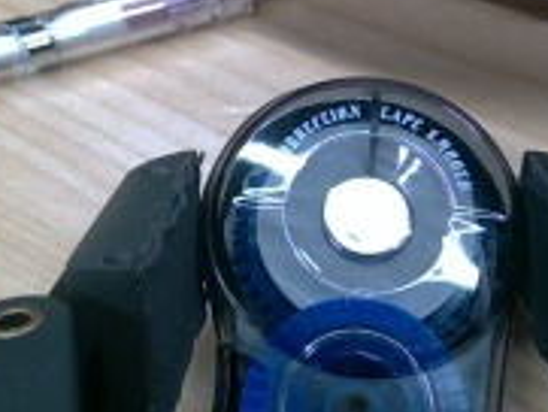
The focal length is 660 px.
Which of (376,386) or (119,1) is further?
(119,1)

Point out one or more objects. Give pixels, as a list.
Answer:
- clear correction tape dispenser [355,307]

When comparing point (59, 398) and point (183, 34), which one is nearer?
point (59, 398)

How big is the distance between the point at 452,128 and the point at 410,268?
21 millimetres

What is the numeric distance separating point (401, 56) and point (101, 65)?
0.213 feet

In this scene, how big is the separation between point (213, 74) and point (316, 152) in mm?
57

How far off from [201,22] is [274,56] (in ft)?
0.06

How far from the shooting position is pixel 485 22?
136 millimetres

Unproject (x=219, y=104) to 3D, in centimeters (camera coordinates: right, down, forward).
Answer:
(-1.1, -2.1, 13.5)

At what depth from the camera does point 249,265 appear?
0.279 ft

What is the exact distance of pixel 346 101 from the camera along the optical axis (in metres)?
0.09

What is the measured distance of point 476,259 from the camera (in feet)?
0.28

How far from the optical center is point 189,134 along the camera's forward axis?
13.3cm

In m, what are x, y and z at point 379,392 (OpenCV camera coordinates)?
(0.012, 0.022, 0.077)

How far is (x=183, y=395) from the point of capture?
3.72 inches

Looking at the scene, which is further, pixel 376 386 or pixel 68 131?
pixel 68 131

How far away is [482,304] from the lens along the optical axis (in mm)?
82

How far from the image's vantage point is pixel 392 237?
8.4 centimetres
